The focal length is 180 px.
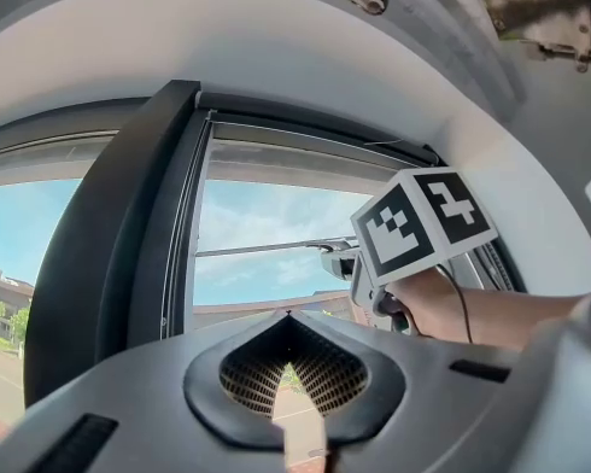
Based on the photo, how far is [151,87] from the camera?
26.8 centimetres

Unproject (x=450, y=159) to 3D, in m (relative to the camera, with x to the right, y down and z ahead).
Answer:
(0.593, -0.278, 0.539)

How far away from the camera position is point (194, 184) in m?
0.227

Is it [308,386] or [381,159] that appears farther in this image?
[381,159]

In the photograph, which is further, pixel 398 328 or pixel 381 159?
pixel 381 159

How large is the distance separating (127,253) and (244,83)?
0.426 metres

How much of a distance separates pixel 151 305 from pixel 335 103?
55.0cm

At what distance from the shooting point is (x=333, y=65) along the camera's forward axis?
1.041 feet

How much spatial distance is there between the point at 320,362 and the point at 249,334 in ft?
0.123

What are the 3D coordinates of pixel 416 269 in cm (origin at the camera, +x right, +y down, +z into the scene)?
(7.8, 2.2, 10.6)

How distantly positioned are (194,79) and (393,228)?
0.489 m

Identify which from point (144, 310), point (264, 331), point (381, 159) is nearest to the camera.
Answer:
point (264, 331)

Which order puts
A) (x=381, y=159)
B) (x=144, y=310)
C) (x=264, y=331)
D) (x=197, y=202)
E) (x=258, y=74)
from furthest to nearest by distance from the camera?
(x=381, y=159), (x=258, y=74), (x=197, y=202), (x=144, y=310), (x=264, y=331)

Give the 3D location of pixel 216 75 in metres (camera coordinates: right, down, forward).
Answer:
(-0.175, -0.360, 0.297)

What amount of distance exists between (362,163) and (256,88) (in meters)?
0.377

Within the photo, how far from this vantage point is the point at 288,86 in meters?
0.353

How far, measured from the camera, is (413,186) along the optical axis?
108 mm

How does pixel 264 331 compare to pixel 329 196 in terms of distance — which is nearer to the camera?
pixel 264 331

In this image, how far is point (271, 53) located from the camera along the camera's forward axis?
28.0 cm

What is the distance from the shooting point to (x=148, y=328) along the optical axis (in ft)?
0.372

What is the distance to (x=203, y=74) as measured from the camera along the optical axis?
0.942ft

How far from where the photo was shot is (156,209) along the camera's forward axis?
0.167 metres

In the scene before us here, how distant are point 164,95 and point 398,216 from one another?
0.419 m
